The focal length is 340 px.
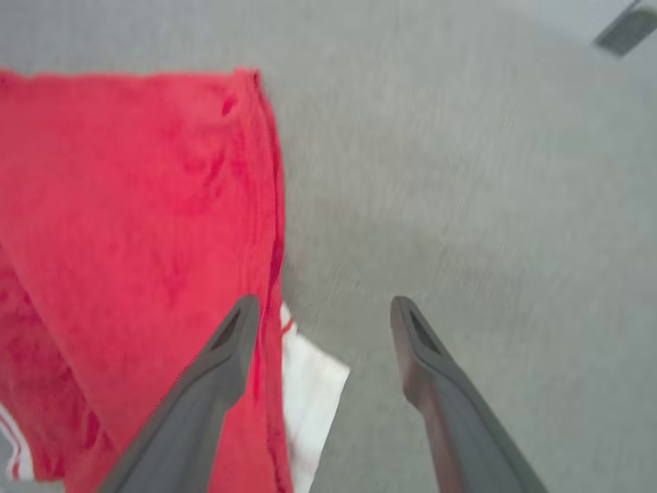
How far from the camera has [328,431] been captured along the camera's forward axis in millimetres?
210

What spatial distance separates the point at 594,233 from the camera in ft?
0.80

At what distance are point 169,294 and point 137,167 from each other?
8.2 centimetres

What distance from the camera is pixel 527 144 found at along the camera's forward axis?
248mm

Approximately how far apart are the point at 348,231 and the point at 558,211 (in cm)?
15.2

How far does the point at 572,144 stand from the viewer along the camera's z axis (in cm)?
25.3

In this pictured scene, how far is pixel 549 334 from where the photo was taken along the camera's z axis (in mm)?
227

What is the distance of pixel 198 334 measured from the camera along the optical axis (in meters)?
0.20

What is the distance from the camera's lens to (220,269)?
0.676 feet

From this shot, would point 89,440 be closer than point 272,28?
Yes

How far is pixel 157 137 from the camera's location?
0.685 feet

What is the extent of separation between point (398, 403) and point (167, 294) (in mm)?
157

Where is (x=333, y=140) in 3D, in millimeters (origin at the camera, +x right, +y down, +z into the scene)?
(3, -73, 233)

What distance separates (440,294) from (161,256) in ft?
0.58

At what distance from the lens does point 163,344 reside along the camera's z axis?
7.68 inches

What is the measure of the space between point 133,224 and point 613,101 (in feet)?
1.20

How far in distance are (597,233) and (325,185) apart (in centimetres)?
19.8

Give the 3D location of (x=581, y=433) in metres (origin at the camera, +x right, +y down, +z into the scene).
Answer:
(0.167, 0.123, 0.221)

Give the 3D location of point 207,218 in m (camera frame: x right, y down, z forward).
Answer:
(-0.076, -0.018, 0.210)

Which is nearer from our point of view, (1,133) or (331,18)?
(1,133)
